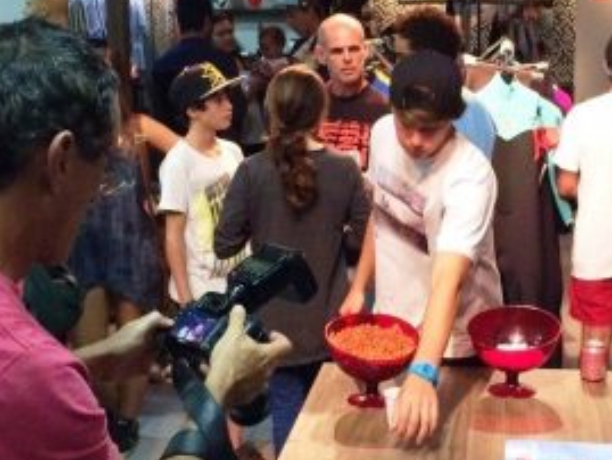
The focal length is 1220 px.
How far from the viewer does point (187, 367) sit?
1.73 m

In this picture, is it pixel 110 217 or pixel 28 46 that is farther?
pixel 110 217

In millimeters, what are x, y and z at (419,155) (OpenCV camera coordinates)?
(273, -177, 2929)

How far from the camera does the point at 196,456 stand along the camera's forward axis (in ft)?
4.97

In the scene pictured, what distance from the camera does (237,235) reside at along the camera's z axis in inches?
145

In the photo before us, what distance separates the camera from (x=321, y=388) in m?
2.88

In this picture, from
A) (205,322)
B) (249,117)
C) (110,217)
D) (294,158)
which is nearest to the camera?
(205,322)

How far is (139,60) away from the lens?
674cm

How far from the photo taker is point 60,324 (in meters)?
2.37

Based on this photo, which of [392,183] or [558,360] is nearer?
[392,183]

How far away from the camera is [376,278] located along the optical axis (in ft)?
10.7

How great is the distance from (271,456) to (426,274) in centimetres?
175

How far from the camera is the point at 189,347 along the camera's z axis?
1.76 meters

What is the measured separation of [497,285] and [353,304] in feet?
1.28

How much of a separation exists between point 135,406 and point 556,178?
180 centimetres

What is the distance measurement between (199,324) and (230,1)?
966 cm

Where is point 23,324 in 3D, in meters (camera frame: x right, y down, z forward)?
(-0.30, 0.10, 1.32)

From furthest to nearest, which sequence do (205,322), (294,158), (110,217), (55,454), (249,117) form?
(249,117) > (110,217) > (294,158) > (205,322) > (55,454)

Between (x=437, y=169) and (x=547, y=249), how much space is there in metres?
1.35

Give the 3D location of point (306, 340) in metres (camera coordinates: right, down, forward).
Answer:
(0.00, 0.32, 3.53)

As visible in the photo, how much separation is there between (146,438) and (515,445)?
2.63 m

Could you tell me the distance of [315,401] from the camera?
2.77 metres
